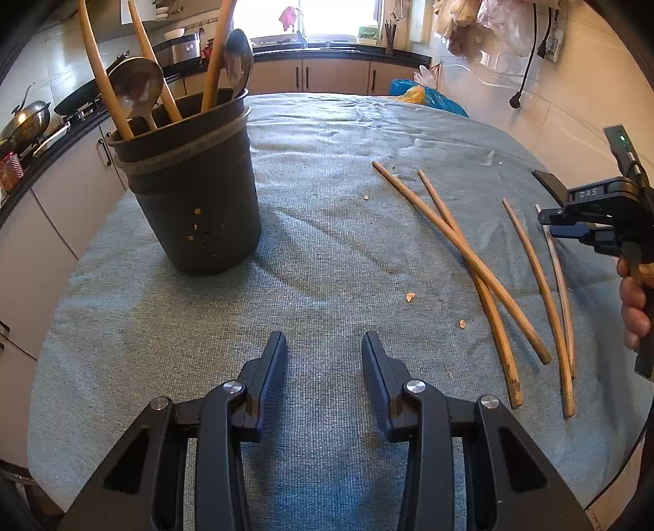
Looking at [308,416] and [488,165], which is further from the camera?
[488,165]

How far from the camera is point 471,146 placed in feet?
1.065

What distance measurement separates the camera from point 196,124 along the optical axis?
0.268 ft

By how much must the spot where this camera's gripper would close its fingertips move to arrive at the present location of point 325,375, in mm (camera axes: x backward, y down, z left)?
(12, 16, -1)

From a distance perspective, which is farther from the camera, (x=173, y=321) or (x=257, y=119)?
(x=257, y=119)

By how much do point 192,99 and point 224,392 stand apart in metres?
0.169

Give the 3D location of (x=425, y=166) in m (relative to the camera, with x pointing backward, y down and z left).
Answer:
(-0.254, -0.123, -0.115)

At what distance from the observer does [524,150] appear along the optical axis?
37.9 cm

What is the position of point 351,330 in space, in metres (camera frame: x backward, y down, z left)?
(-0.135, 0.031, -0.014)

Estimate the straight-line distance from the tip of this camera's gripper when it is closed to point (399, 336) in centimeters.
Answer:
4.2

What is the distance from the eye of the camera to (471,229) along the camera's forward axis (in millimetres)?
193

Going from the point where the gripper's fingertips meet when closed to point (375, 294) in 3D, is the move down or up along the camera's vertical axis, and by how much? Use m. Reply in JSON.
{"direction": "up", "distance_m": 0.022}

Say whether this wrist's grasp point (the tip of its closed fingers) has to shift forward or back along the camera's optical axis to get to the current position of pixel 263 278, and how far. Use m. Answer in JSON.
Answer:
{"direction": "forward", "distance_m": 0.023}

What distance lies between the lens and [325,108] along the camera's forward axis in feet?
1.217

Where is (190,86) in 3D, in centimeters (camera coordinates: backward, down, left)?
(-102.0, -111.2, 79.9)

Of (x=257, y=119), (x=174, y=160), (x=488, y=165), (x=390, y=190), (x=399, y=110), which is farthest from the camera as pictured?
(x=399, y=110)

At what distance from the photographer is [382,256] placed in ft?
0.552

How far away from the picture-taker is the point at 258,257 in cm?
16.3

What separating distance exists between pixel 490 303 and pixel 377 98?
0.487 metres

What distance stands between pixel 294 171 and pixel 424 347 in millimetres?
194

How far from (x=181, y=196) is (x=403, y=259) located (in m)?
0.142

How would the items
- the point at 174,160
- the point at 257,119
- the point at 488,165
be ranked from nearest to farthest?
1. the point at 174,160
2. the point at 488,165
3. the point at 257,119

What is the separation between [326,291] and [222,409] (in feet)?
0.314

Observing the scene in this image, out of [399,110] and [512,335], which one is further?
[399,110]

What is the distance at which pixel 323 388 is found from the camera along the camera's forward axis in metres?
0.115

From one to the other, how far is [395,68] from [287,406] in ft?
5.056

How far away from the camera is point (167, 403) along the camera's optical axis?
0.064m
